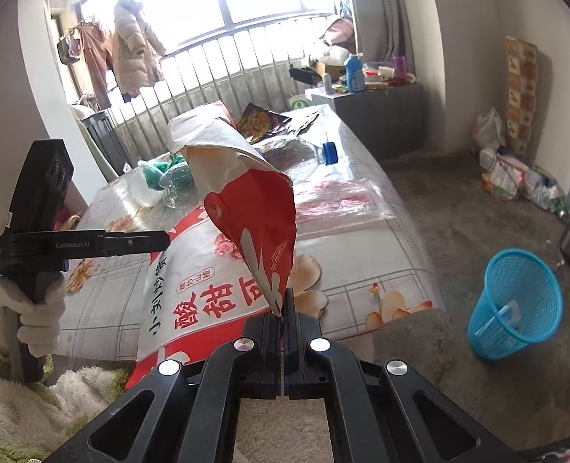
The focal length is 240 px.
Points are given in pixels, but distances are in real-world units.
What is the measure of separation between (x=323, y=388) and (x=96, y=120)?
2.073 meters

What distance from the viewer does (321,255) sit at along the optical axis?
0.226 m

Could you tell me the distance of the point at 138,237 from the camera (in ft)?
0.587

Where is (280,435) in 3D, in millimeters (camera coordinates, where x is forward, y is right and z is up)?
(135, -4, -152)

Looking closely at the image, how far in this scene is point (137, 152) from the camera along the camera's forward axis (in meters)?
2.227

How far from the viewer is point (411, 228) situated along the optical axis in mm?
237

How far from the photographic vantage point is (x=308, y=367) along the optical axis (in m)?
0.070

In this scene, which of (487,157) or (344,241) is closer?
(344,241)

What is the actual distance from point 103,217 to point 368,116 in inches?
44.91

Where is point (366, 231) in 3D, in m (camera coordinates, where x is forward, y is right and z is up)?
(0.235, 0.081, 0.000)

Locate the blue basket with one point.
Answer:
(516, 306)

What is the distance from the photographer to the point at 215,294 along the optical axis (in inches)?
5.41

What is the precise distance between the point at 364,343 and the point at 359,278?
59 mm

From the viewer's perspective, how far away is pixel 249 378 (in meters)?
0.067

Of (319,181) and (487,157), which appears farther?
(487,157)

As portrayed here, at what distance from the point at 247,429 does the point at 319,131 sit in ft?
1.586

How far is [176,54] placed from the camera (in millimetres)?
1669

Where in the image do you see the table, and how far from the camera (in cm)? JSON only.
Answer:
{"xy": [397, 230], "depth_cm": 22.8}

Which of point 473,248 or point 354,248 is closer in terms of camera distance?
point 354,248
